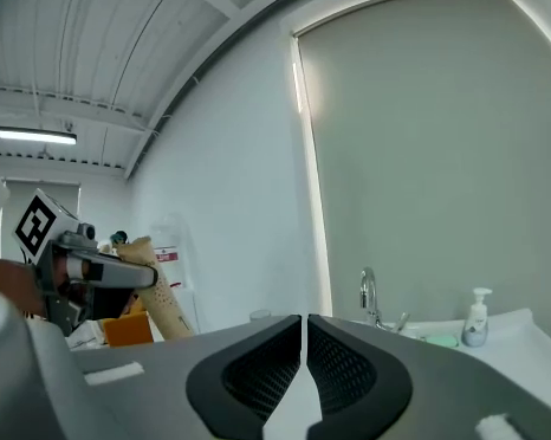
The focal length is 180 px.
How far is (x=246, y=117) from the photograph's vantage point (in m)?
0.932

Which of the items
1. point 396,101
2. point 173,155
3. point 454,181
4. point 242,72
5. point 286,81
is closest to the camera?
point 454,181

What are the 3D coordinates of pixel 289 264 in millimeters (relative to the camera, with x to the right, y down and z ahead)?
(52, 176, 694)

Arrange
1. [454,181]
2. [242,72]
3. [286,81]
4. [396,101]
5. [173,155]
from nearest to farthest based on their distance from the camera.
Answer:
[454,181] < [396,101] < [286,81] < [242,72] < [173,155]

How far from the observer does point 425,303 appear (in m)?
0.476

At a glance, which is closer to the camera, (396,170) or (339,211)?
(396,170)

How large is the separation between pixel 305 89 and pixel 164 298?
111.0 cm

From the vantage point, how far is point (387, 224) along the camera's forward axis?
596mm

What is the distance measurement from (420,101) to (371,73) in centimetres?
28.3

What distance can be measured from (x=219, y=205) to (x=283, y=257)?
0.525 m

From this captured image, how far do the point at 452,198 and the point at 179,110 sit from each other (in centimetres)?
235.3

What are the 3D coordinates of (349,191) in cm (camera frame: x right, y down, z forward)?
(30.7, -12.5, 70.1)

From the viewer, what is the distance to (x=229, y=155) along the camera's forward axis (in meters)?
0.992

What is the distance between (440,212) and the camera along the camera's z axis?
47.3cm

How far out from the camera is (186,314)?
1171mm

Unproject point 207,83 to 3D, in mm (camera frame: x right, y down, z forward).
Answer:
(-627, -1184, 1346)

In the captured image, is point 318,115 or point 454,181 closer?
point 454,181

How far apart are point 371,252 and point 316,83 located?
926 millimetres

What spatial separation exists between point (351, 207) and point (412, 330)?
0.503m

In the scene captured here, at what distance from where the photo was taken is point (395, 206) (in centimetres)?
58.0

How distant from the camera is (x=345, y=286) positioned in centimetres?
68.0

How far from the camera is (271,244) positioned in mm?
757

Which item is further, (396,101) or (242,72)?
(242,72)
